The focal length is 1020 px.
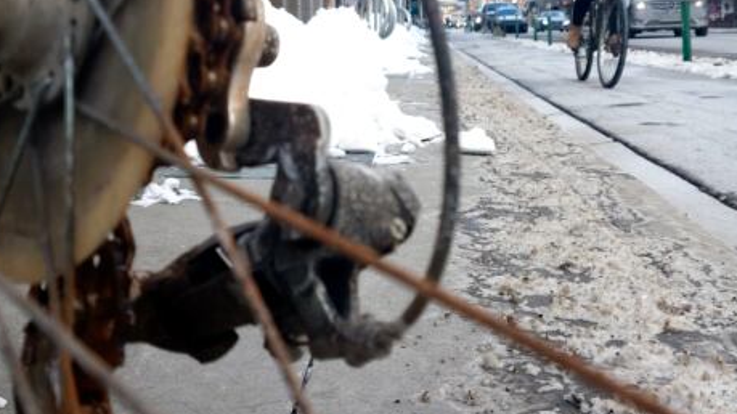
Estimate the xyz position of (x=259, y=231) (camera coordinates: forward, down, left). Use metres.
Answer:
(1.17, 0.03, 0.12)

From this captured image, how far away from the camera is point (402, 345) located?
2.49m

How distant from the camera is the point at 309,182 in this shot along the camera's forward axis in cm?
112

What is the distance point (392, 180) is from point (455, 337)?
1433 mm

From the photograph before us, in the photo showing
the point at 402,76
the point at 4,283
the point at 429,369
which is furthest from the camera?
the point at 402,76

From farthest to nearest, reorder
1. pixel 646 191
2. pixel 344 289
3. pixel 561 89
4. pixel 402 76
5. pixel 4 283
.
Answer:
pixel 402 76, pixel 561 89, pixel 646 191, pixel 344 289, pixel 4 283

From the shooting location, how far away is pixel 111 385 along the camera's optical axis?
72 centimetres

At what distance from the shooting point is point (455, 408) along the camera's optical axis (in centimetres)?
217

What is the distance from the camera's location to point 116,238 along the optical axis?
1.23m

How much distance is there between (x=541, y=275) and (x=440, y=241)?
1941 millimetres

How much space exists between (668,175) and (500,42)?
2479 centimetres

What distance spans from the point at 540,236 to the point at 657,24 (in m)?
22.7

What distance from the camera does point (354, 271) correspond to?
3.86 feet

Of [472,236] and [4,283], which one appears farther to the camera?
[472,236]

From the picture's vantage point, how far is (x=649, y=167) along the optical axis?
515 centimetres

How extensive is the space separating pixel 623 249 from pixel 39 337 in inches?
95.7

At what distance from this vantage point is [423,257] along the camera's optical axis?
325cm

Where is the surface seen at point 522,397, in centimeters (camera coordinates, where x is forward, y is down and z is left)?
(221, 41, -33)

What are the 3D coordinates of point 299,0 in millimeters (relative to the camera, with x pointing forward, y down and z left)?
(31836, -6426, 2146)

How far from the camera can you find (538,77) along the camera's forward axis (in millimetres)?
12184

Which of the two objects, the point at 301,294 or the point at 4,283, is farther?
the point at 301,294

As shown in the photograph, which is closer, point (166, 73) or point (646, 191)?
point (166, 73)

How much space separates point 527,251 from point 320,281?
7.50ft
